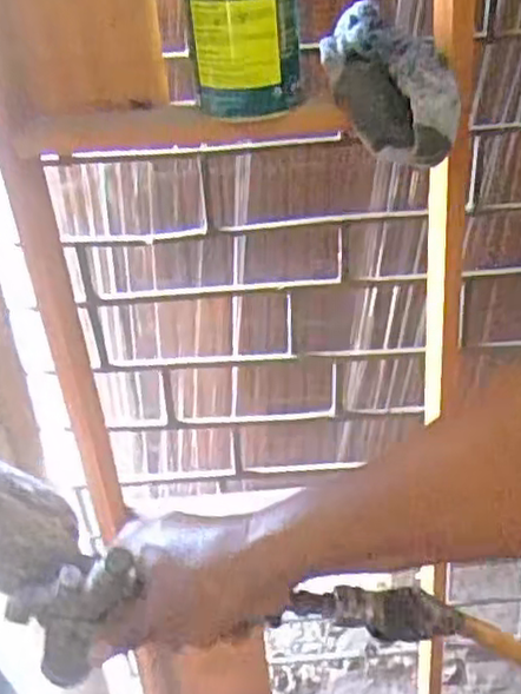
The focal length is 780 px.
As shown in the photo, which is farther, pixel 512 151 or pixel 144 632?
pixel 512 151

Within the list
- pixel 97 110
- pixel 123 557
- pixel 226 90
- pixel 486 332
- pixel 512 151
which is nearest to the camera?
pixel 123 557

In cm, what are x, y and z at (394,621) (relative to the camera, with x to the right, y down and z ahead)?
(8.5, 17.3, 51.2)

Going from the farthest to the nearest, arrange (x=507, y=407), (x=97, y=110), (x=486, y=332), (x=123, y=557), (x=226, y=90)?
(x=486, y=332)
(x=97, y=110)
(x=226, y=90)
(x=123, y=557)
(x=507, y=407)

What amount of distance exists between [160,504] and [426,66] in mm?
711

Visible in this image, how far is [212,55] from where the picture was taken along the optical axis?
0.676 meters

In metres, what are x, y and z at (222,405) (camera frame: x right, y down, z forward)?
(-0.052, 0.079, 1.075)

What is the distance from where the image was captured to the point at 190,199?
1.119 metres

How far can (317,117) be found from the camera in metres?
0.733

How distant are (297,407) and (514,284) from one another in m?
0.329

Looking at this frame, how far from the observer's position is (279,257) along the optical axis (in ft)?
3.923

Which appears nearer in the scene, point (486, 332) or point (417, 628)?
point (417, 628)

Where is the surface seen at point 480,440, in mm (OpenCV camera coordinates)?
(123, 51, 440)

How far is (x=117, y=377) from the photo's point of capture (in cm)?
105.9

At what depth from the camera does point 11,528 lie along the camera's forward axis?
0.534m

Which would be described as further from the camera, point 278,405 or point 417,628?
point 278,405

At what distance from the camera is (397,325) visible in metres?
0.999

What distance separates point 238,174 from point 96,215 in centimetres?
21.5

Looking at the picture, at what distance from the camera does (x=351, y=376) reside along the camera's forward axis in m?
1.050

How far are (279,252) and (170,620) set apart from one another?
76.9 centimetres

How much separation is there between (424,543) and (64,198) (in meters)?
0.813

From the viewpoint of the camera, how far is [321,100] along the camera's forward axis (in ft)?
2.347

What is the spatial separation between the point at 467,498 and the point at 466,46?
0.874 m
